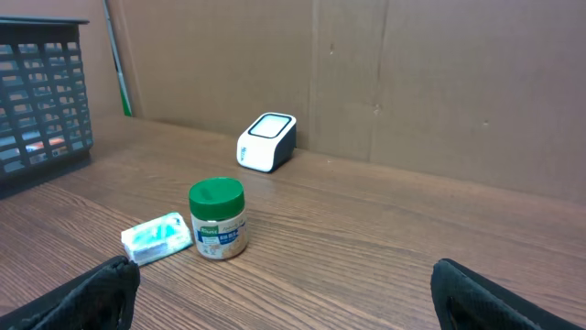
How far apart sideways are the gripper tips and the jar at pixel (216, 193), and in what direction? Roughly is fine.
4 in left

How far must the jaws travel forward to reach the level of the jar at pixel (216, 193)? Roughly is fine.
approx. 9 in

